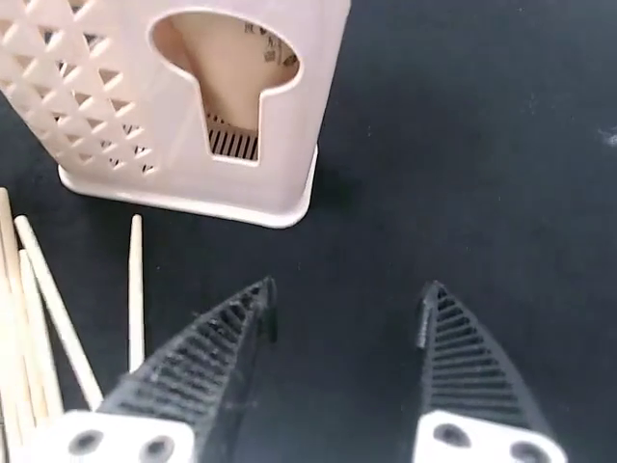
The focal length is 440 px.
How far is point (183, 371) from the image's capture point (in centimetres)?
9.4

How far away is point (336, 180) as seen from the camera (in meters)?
0.25

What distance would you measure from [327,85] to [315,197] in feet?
0.32

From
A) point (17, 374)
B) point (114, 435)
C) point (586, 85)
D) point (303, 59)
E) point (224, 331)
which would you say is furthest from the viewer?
point (586, 85)

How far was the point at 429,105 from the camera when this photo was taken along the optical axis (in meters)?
0.28

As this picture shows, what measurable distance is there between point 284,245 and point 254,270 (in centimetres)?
2.1

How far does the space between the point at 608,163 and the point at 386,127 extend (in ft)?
0.46

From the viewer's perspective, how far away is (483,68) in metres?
0.29

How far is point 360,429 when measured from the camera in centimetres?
19.9

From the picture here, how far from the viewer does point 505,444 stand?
7.5 cm

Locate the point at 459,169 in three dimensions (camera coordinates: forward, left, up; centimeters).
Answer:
(26.0, -9.3, 3.3)

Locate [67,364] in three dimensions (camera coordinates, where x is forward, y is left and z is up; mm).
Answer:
(201, 108, -63)

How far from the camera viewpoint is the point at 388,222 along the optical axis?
0.794 feet

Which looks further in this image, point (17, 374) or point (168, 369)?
point (17, 374)

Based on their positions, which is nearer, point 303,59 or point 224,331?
point 224,331

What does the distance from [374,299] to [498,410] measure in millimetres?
140

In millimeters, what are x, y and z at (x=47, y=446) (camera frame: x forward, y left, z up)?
(72, 42, -37)

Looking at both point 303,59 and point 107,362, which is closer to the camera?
point 303,59

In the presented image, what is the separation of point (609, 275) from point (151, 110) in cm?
24.7

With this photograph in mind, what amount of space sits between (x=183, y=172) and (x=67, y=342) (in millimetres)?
96

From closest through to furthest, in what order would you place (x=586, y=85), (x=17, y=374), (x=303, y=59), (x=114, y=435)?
1. (x=114, y=435)
2. (x=303, y=59)
3. (x=17, y=374)
4. (x=586, y=85)

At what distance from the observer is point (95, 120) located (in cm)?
17.9

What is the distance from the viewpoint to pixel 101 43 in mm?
139
